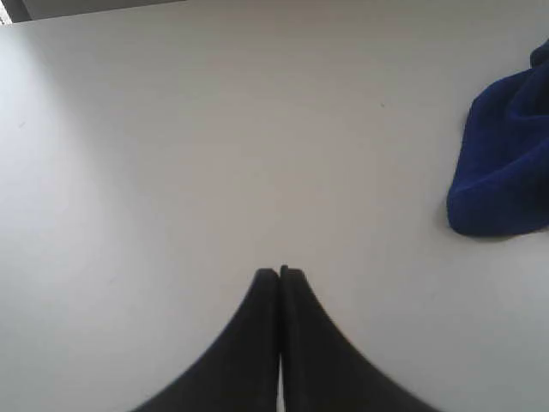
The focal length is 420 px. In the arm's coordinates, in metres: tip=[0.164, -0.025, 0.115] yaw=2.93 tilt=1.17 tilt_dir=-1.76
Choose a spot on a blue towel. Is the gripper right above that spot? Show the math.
Blue towel: at (507, 163)
Where the gripper would land: below the image
Gap right in the image ≈ 0.166 m
Gap up in the image ≈ 0.178 m
Image right, in the arm's axes = (cos(yaw), sin(yaw)) = (cos(2.93), sin(2.93)) = (-0.978, 0.210)
Image up, in the arm's axes = (-sin(yaw), cos(yaw)) = (-0.210, -0.978)
Move = gap right * image right + gap up * image up = 0.166 * (-0.978, 0.210) + 0.178 * (-0.210, -0.978) = (-0.200, -0.139) m
Target = tip + move = (0.164, -0.025) + (-0.200, -0.139) = (-0.036, -0.164) m
Distance to move = sqrt((-0.200)^2 + (-0.139)^2) = 0.244 m
Lined up (within 0.02 m)? 0.244 >= 0.02, so no
